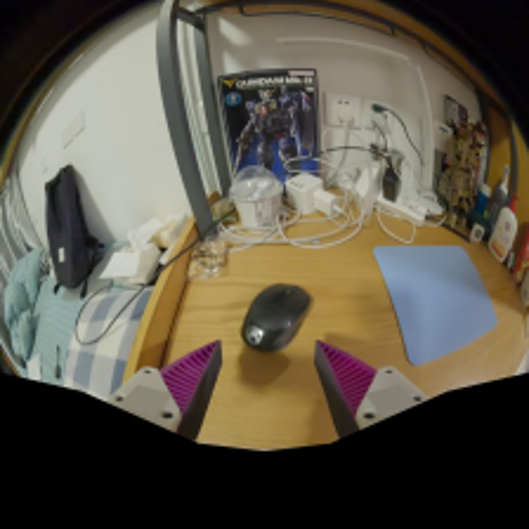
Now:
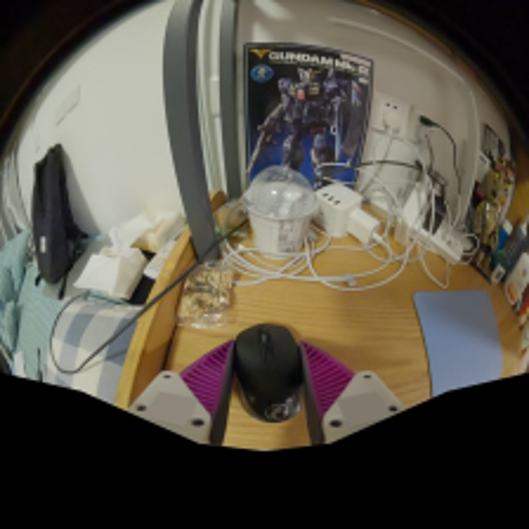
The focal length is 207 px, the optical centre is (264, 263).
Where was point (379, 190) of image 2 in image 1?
[345, 175]
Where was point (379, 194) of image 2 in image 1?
[345, 178]
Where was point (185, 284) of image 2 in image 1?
[192, 253]
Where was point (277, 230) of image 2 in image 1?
[253, 209]
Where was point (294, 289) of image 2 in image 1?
[271, 250]
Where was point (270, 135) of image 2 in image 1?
[246, 145]
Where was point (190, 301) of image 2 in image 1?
[196, 263]
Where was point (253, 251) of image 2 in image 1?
[241, 229]
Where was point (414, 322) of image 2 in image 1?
[373, 267]
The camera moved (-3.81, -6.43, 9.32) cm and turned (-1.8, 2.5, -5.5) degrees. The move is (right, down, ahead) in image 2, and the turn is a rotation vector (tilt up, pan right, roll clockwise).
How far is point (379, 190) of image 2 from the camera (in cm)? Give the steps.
Same point in image 1: (345, 175)
Lens distortion: too large to triangulate
Depth ≈ 38.0 cm
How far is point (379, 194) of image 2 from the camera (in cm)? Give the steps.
Same point in image 1: (345, 178)
Lens distortion: too large to triangulate
Depth ≈ 37.4 cm
